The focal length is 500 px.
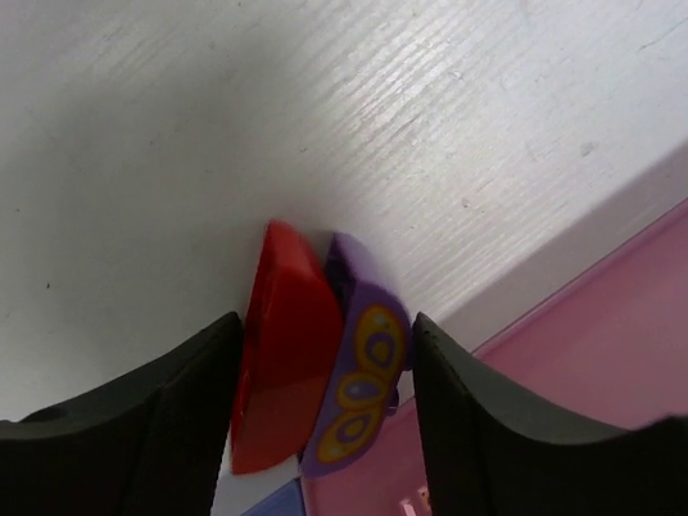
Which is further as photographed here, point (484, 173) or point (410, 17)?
point (484, 173)

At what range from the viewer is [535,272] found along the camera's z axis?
16.7 cm

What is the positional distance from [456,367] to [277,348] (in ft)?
0.140

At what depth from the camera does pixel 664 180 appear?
0.163 m

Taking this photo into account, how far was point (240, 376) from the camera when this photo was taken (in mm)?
134

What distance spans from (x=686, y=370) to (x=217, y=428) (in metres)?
0.120

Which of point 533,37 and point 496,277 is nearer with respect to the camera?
point 533,37

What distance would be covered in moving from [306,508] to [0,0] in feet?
0.542

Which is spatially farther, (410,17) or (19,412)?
(19,412)

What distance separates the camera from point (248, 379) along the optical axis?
0.126 m

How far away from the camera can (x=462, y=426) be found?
8.4cm

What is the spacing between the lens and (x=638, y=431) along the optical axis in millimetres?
41

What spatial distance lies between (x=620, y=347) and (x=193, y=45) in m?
0.140

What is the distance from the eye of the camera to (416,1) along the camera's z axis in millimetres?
124

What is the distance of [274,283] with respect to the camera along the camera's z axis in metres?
0.116

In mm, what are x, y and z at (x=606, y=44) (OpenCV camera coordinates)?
(73, -60, 139)

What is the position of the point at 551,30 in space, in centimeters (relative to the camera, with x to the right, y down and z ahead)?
(5.6, -6.1, 13.4)
